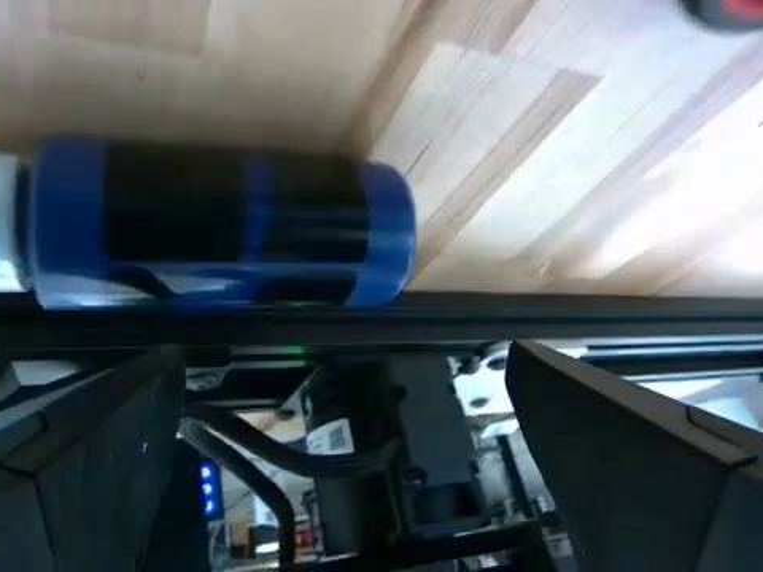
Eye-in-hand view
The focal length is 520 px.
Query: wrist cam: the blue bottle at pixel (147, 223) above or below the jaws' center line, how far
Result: 3.3 centimeters up
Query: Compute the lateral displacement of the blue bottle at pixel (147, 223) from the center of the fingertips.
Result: 4.0 centimeters to the left
